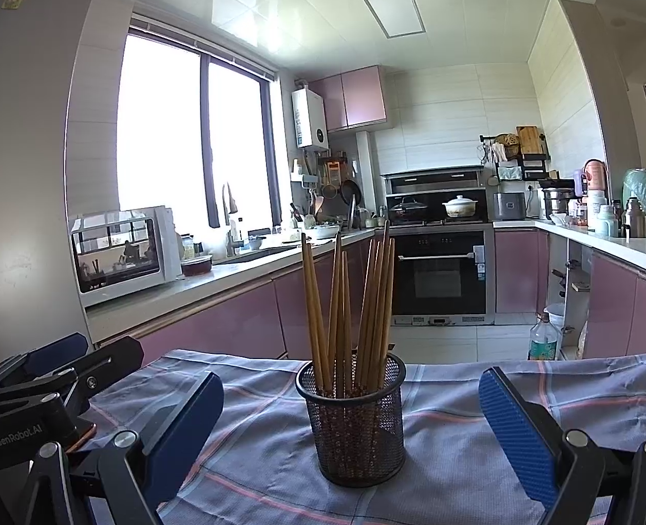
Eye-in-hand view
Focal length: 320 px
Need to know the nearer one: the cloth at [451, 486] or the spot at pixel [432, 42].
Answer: The cloth at [451, 486], by the look of it.
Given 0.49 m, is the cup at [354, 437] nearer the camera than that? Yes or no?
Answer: yes
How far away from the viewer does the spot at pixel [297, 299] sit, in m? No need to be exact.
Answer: Roughly 1.3 m.
